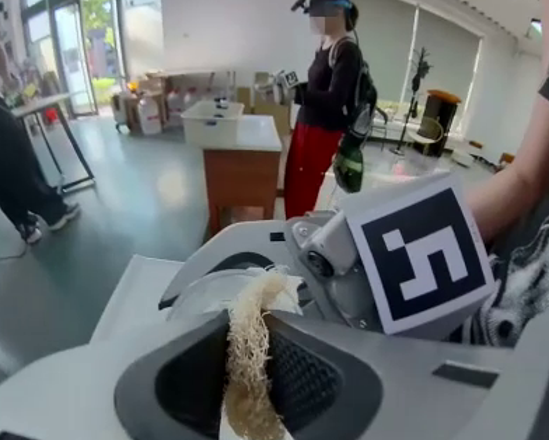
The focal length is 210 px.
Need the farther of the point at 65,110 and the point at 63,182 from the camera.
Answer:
point at 65,110
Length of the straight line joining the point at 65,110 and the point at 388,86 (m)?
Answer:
6.5
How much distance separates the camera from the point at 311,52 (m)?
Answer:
2.8
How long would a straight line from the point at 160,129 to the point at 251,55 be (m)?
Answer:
1.8
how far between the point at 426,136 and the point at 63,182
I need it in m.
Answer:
5.4
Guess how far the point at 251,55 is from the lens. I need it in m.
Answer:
2.7
